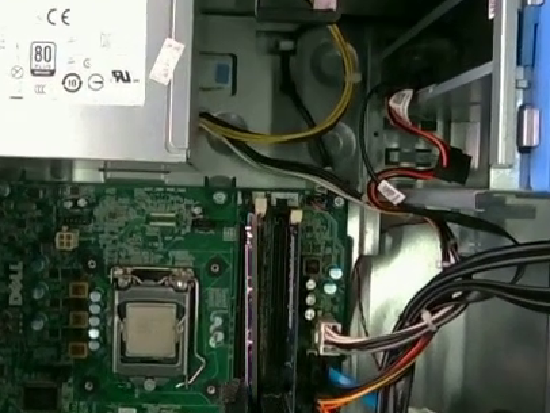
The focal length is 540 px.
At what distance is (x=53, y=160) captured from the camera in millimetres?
185

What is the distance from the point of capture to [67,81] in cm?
17.7

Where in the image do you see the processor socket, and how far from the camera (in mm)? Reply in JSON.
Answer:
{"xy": [152, 329], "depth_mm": 318}

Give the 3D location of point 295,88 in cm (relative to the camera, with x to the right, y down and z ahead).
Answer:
(1.3, -7.4, 33.9)

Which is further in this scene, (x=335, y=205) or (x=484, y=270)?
(x=335, y=205)

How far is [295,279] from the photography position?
321 millimetres

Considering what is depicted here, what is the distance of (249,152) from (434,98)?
0.352ft

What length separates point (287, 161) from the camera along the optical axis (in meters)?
0.330

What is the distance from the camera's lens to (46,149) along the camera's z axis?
178mm

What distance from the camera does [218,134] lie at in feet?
1.024

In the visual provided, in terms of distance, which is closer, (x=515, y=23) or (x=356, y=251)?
(x=515, y=23)

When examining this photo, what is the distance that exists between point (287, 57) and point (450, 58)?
0.391ft

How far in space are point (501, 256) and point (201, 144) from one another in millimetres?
179

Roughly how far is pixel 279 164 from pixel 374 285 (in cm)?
10.1

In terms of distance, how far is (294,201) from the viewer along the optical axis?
0.331m

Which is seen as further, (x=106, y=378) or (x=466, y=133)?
(x=466, y=133)

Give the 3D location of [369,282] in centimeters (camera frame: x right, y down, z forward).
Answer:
(6.0, 4.8, 35.3)

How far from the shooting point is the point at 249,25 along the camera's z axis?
335mm
